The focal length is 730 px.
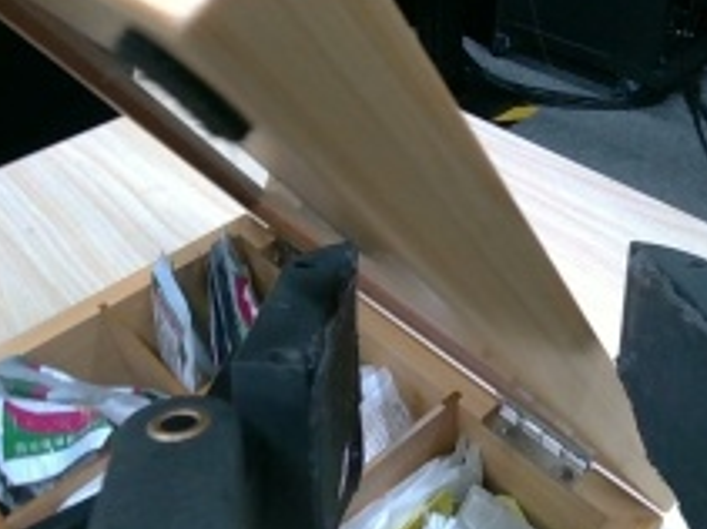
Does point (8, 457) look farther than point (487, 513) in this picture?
Yes

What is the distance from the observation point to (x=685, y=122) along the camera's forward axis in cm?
165.9

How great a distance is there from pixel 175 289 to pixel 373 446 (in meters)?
0.101

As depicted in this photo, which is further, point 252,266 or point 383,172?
point 252,266

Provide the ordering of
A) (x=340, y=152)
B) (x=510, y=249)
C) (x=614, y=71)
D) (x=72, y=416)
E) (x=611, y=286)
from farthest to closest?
(x=614, y=71), (x=611, y=286), (x=72, y=416), (x=510, y=249), (x=340, y=152)

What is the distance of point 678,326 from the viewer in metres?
0.078

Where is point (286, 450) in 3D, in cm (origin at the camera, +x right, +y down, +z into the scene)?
(-0.6, 1.8, 7.1)

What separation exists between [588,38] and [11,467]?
5.449 ft

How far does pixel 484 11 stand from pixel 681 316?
5.921 ft

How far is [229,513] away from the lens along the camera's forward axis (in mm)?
56

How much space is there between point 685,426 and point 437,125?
0.043m

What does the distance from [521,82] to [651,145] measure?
36.3 centimetres

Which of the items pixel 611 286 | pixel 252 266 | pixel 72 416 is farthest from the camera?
pixel 611 286

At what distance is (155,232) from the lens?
18.80 inches

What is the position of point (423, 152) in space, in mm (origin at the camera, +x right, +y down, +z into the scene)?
(7, -10, 67)

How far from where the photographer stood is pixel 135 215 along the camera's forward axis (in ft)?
1.620

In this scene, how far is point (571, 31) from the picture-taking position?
1.684m

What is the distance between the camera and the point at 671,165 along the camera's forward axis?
60.53 inches

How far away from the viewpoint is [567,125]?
66.37 inches

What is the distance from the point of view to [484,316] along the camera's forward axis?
90mm

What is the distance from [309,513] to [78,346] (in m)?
0.268

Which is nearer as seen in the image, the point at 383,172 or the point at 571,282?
the point at 383,172

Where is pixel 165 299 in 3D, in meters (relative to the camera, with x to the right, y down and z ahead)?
(-0.076, 0.014, 0.308)
